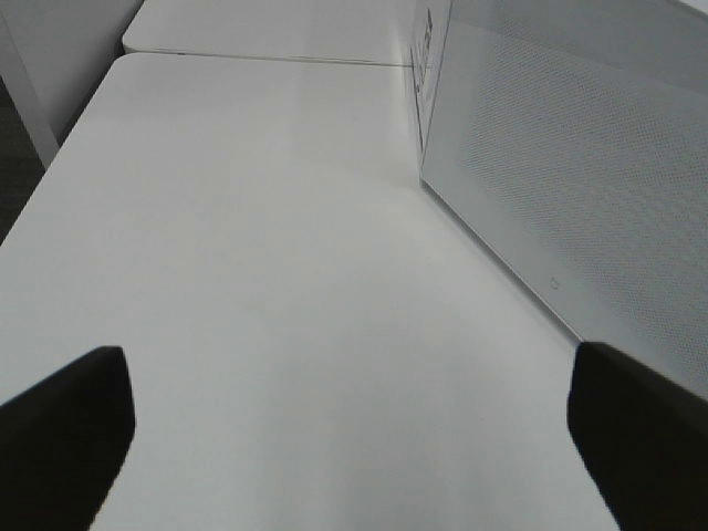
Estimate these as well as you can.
### Is point (x=599, y=260) further away from the camera than the table seen at (x=277, y=221)?
no

### How far does point (x=516, y=127) lie from the point of view of this shot?
15.3 in

### Report the point-to-point distance between point (x=328, y=264) and the table seen at (x=277, y=221).
2.7 in

### Where along the depth axis is point (x=594, y=229), counting from the camera?
13.9 in

